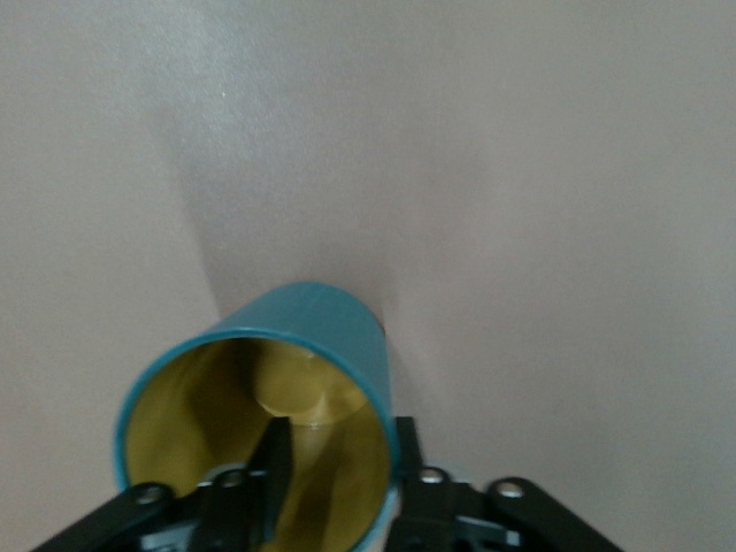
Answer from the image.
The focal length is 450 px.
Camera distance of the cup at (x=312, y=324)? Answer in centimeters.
13.6 cm
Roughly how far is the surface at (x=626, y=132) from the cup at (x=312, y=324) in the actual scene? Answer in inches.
6.8 in
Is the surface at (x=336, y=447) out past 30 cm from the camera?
no
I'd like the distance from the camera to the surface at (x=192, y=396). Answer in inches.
6.3 in
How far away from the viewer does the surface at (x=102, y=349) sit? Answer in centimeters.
20.5 cm
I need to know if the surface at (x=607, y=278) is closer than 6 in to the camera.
no
